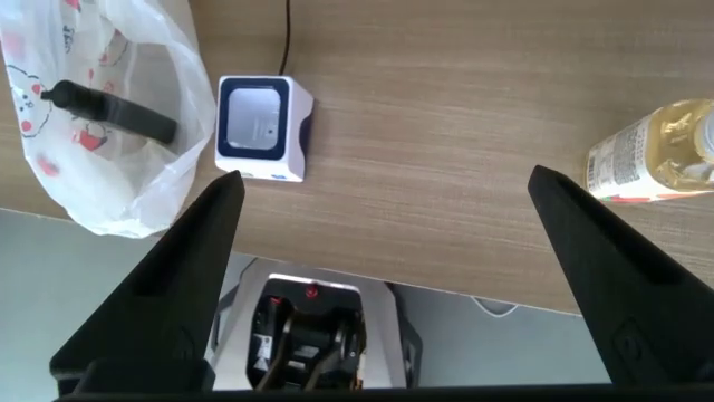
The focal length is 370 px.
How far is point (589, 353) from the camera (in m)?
0.988
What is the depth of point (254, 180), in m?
0.461
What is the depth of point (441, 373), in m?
1.060
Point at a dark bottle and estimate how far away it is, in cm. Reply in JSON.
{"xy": [95, 105], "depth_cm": 40.1}
